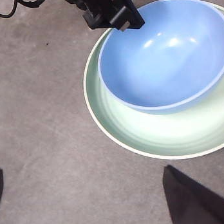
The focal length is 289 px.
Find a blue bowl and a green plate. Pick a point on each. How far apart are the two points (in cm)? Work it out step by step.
Blue bowl: at (165, 52), depth ≈ 35.7 cm
Green plate: at (181, 136), depth ≈ 31.8 cm
Difference in the image plane ≈ 10.0 cm
Depth difference = 35.7 - 31.8 = 3.9 cm
Total distance = √(difference in the image plane² + depth difference²) = √(10.0² + 3.9²) = 10.7 cm
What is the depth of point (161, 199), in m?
0.306
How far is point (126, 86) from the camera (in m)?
0.343
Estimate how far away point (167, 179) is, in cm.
11.6
